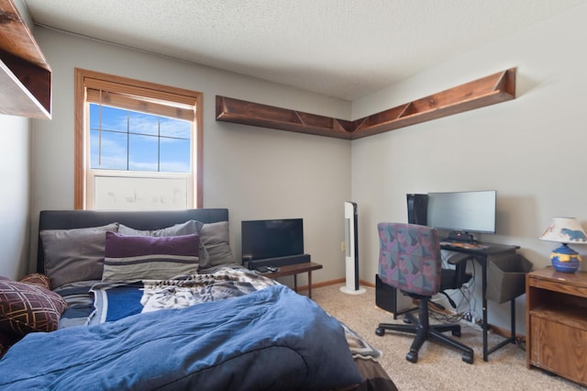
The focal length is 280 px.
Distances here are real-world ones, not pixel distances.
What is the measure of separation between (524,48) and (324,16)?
178 centimetres

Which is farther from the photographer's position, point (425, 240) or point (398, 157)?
point (398, 157)

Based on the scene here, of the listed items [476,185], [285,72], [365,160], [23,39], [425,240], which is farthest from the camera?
[365,160]

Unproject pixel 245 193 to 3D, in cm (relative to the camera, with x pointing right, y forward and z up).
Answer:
(-57, 337, 3)

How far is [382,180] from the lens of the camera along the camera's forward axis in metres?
3.74

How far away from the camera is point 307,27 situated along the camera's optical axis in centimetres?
242

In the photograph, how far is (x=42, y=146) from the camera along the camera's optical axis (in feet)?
7.94

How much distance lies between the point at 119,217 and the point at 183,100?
136 cm

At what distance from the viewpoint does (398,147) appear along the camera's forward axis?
355cm

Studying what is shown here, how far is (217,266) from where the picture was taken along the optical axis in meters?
2.55

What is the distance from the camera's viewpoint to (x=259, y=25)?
2393mm

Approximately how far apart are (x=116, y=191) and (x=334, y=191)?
2.66m

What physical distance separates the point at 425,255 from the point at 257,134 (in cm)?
229

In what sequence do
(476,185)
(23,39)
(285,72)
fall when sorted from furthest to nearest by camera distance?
(285,72)
(476,185)
(23,39)

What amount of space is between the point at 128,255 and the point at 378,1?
2.65 meters

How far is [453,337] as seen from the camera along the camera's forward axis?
2529mm

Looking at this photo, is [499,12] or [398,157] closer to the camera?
[499,12]

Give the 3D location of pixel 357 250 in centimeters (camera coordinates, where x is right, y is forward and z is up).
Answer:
(82, 362, -70)

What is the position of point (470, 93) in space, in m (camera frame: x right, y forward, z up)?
(1.65, 2.64, 0.96)

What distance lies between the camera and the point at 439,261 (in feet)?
6.93

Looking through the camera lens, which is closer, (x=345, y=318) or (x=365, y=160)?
(x=345, y=318)

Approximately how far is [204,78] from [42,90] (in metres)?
2.00

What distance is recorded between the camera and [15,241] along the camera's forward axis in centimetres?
201
